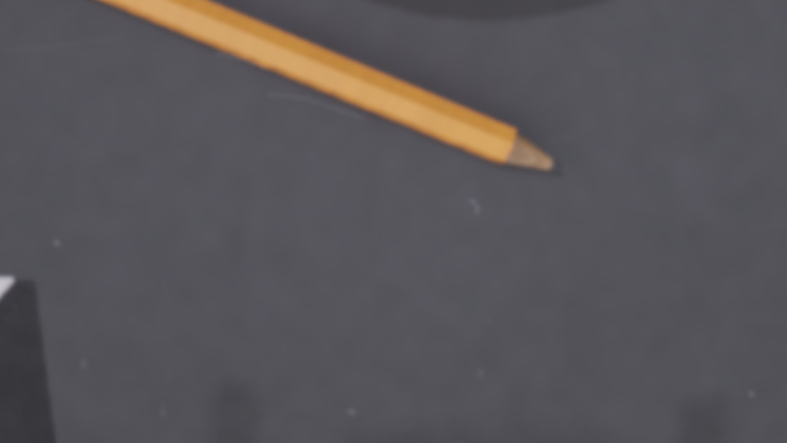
Q1. Find the left/right offset of the pencil relative to the tips of the gripper.
A: 5.4 cm to the right B: 5.4 cm to the left
A1. B

Q2. How much lateral travel brings the tool tip in line with the point at (x=670, y=386)?
A: 4.9 cm to the right B: 4.9 cm to the left
A2. A

Q3. Ignoring left-right and up-down, how far ahead of the fingers along the approach axis is the pencil?
A: 11.8 cm B: 21.5 cm
A3. A

Q4. What is the projected distance from the fingertips to the point at (x=670, y=386) along the approach direction?
A: 13.1 cm B: 6.7 cm C: 25.6 cm
A4. A

